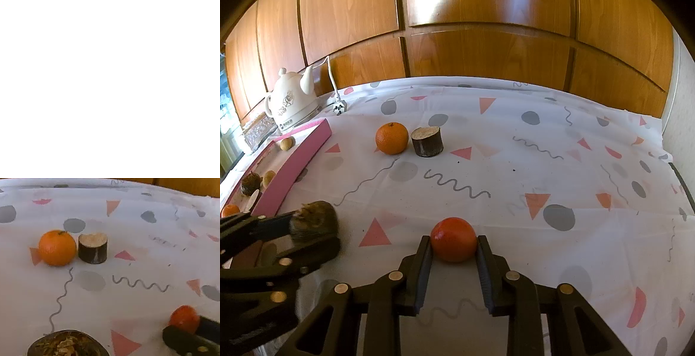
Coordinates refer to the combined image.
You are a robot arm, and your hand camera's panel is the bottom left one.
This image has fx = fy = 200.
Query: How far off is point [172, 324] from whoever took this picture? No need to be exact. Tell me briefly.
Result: The photo places point [172, 324] at a depth of 16 cm.
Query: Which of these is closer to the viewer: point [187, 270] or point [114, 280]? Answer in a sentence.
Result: Point [187, 270] and point [114, 280] differ in depth, and the closer of them is point [114, 280].
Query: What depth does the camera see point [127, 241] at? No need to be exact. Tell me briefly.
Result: The camera sees point [127, 241] at a depth of 28 cm.
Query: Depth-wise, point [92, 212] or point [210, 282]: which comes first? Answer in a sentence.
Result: Between point [210, 282] and point [92, 212], the nearer to the camera turns out to be point [210, 282].
